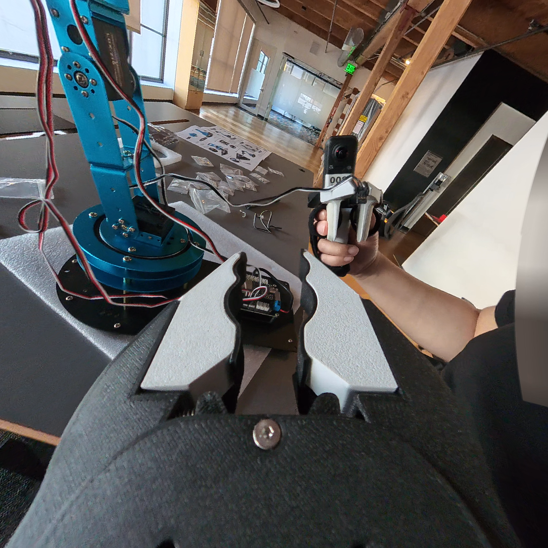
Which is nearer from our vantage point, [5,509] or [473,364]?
[473,364]

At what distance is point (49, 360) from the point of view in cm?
19.6

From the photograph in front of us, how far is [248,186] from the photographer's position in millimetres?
666

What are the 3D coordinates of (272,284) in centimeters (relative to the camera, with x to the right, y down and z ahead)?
(-0.2, 1.7, 36.8)

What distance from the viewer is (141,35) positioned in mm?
4476

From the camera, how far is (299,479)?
0.04m

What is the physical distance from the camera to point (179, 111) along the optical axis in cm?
104.3

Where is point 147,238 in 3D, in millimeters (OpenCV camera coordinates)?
(-123, -35, 222)

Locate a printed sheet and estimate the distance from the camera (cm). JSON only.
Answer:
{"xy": [225, 145], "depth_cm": 86.9}

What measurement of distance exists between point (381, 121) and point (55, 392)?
3174 mm

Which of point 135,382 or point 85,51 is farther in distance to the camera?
point 85,51

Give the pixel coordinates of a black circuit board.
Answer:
(261, 302)

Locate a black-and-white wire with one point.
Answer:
[261,204]

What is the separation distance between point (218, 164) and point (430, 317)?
68.2 centimetres

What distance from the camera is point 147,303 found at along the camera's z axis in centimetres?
25.4

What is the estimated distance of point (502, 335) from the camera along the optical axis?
27.2 centimetres

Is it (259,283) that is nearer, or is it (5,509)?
(259,283)

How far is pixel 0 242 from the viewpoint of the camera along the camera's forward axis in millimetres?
252

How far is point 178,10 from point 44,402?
7.46 m

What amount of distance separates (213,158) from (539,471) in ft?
2.83

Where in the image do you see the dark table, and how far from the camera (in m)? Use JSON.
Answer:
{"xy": [44, 356], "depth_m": 0.197}
